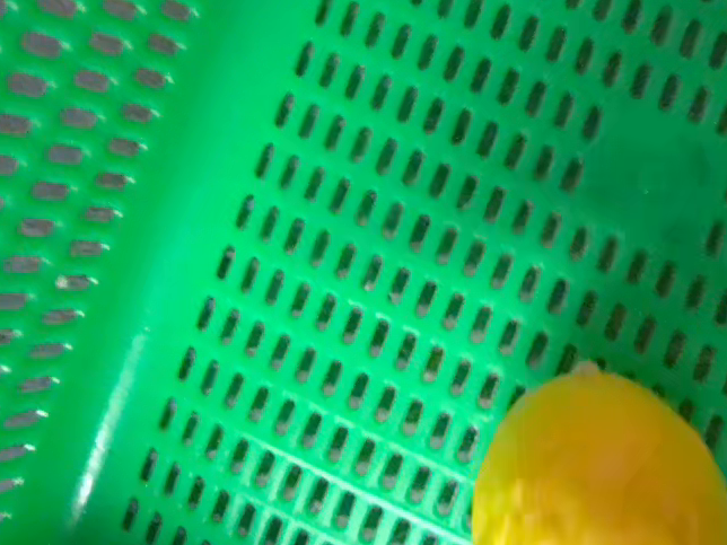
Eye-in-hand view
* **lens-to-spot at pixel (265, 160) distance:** 0.185 m.
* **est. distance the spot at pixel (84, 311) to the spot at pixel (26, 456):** 0.031 m.
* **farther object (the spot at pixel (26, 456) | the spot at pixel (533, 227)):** The spot at pixel (26, 456).
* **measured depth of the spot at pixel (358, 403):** 0.182 m.
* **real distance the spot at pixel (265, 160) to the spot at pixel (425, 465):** 0.074 m.
